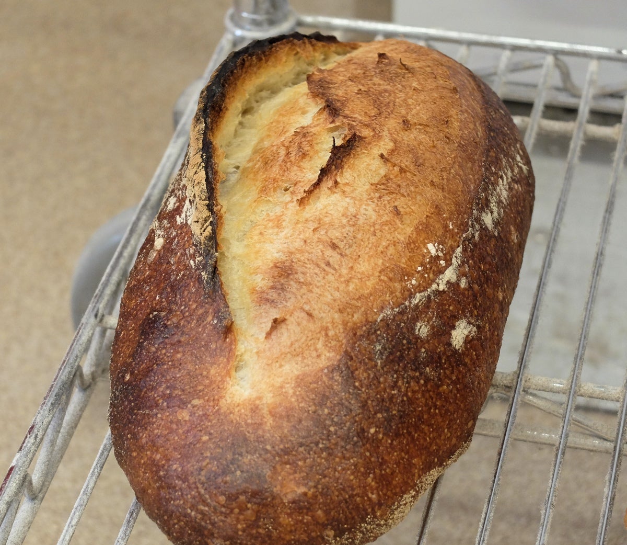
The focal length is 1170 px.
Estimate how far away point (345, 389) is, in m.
0.529
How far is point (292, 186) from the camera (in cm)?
58.1
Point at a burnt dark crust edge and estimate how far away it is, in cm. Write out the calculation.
Location: (212, 113)
Edges: (207, 290), (254, 41)
Size in pixels = √((254 − 207)² + (290 − 41)²) = 253 px
True size ≈ 13.0 cm
Depth = focal length × true size ÷ size in pixels = 1170 × 13.0 ÷ 253 = 60.1 cm
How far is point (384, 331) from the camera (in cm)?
54.3
